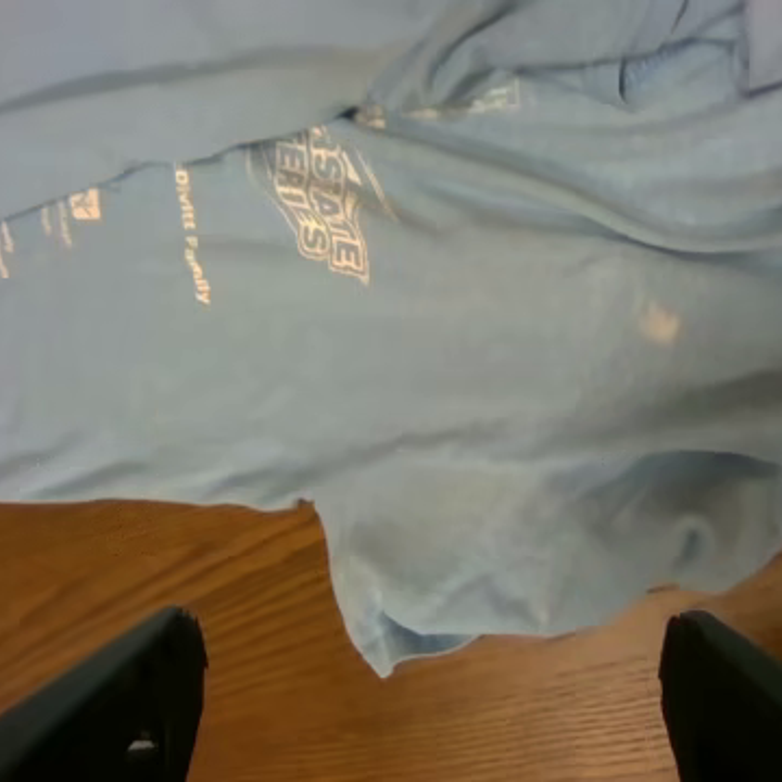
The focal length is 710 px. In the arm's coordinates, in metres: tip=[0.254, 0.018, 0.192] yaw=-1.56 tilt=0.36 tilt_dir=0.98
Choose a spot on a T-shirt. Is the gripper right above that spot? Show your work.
T-shirt: pixel (539, 318)
Going straight down, the gripper lands at: (582, 366)
Gap right in the image: about -0.018 m
Gap up in the image: about 0.018 m
Image right, in the arm's axes = (cos(yaw), sin(yaw)) = (cos(-1.56), sin(-1.56)) = (0.011, -1.000)
Image up, in the arm's axes = (-sin(yaw), cos(yaw)) = (1.000, 0.011)
Move = gap right * image right + gap up * image up = -0.018 * (0.011, -1.000) + 0.018 * (1.000, 0.011) = (0.018, 0.018) m
New position = tip + move = (0.254, 0.018) + (0.018, 0.018) = (0.272, 0.036) m
Length of the move = sqrt(0.018^2 + 0.018^2) = 0.025 m
Lined up (within 0.02 m)? 0.025 >= 0.02, so no
